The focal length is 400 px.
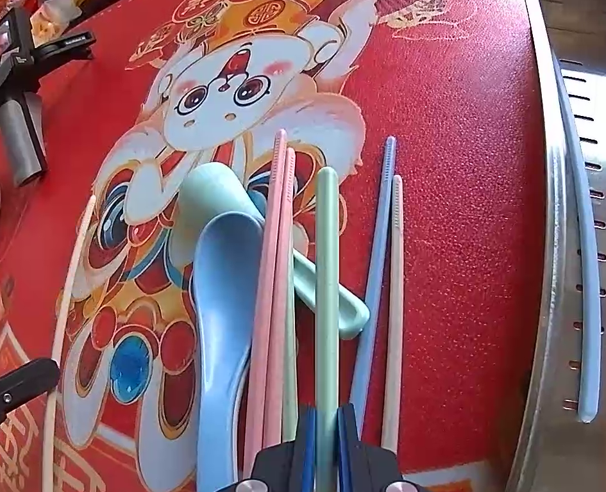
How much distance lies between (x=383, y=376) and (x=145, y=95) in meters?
0.30

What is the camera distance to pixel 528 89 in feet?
0.60

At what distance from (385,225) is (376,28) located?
16.1cm

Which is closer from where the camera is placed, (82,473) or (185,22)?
(82,473)

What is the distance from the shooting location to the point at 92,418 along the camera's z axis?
199 mm

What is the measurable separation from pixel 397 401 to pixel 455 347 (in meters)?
0.03

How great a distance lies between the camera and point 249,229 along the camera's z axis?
0.574ft

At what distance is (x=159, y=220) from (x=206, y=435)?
5.65 inches

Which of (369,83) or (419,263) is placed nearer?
(419,263)

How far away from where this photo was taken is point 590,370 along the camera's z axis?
0.12m

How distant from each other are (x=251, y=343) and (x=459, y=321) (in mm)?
86

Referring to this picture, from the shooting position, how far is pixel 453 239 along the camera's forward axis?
0.16 meters

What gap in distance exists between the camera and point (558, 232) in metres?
0.11

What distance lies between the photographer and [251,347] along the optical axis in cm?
15.8

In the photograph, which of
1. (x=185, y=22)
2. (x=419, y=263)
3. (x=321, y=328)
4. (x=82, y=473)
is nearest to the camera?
(x=321, y=328)

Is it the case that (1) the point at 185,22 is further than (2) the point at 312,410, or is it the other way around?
(1) the point at 185,22

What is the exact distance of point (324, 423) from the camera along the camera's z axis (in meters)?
0.11

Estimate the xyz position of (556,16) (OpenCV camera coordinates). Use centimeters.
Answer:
(15.6, -15.7, 18.4)

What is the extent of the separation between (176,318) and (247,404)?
0.244 feet

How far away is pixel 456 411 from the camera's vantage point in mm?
134

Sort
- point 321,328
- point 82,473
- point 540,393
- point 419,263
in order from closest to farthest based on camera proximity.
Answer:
point 540,393, point 321,328, point 419,263, point 82,473

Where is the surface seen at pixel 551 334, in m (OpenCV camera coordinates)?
(0.073, 0.024, 0.098)

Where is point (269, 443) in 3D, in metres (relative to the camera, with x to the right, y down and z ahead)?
(-0.014, 0.078, 0.142)
